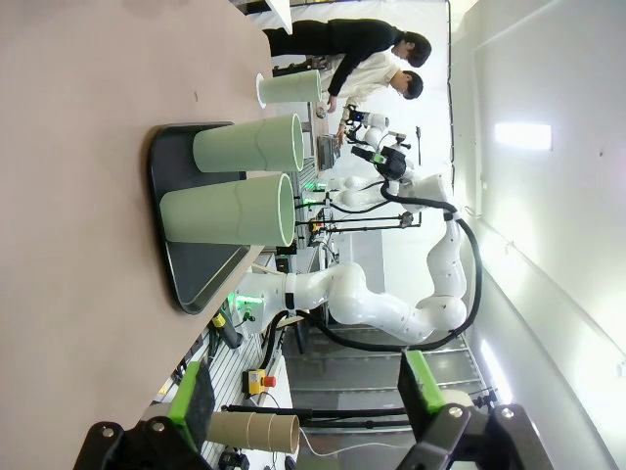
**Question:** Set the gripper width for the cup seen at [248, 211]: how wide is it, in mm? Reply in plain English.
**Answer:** It measures about 72 millimetres.

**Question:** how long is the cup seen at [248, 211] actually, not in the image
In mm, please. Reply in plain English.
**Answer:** I'd guess 166 millimetres.

